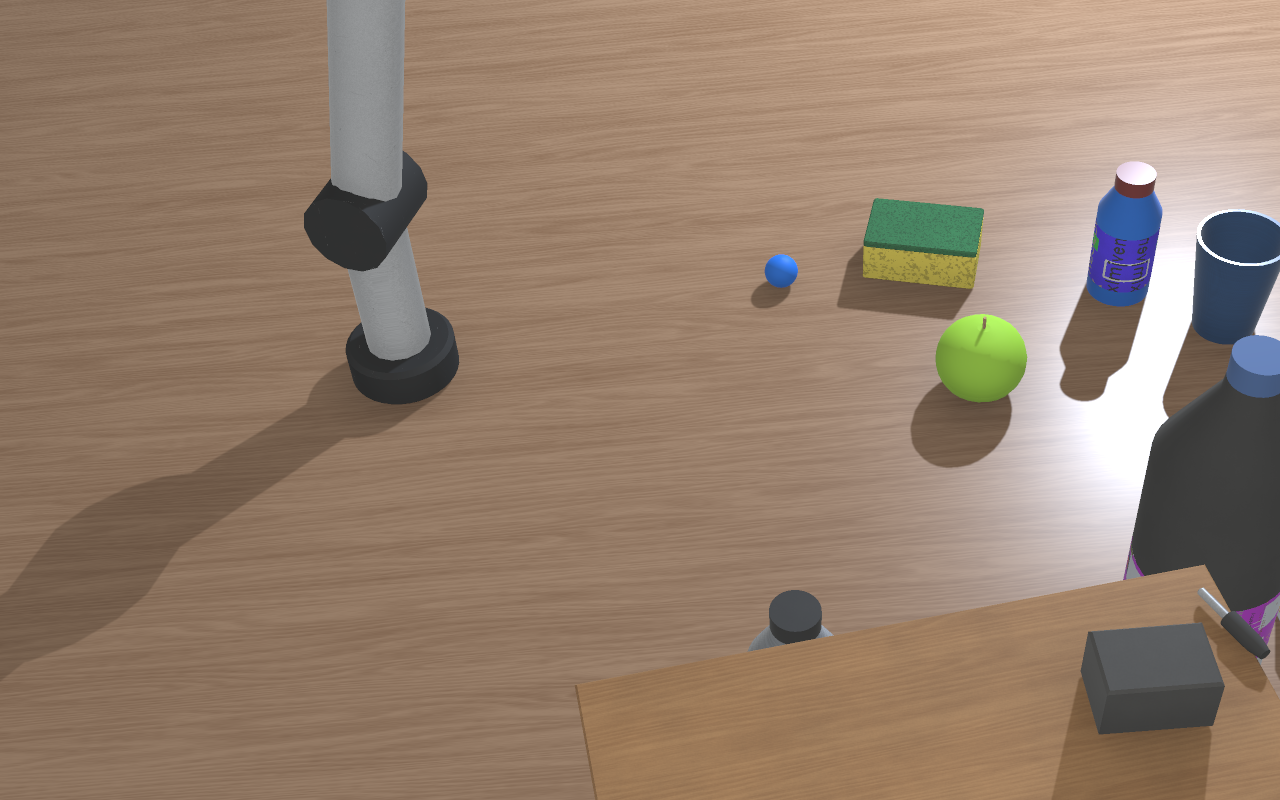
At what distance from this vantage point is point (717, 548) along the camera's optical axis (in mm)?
1173

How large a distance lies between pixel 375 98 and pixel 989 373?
48.9cm

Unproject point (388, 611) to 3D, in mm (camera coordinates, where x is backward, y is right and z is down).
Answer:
(-1155, -178, 150)

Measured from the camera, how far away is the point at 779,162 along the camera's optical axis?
1.493 meters

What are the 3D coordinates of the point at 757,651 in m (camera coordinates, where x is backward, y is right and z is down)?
(-0.725, 0.052, 0.112)

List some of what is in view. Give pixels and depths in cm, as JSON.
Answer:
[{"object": "cup", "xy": [1231, 284], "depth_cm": 123.0}, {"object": "block", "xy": [1151, 678], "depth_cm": 66.3}]

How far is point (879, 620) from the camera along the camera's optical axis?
43.96 inches

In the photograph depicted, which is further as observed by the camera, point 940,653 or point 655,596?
point 655,596

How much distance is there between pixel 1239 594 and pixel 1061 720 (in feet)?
0.863

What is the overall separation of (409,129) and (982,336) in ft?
2.080

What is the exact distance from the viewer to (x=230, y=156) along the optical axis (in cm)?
156.6

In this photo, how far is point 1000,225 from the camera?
1.405 meters

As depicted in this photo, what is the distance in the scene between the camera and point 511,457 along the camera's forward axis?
1253 millimetres

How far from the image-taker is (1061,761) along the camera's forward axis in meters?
0.674

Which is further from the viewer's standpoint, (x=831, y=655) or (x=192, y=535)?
(x=192, y=535)

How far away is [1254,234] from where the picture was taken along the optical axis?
4.143ft

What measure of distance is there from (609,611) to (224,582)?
0.285 m
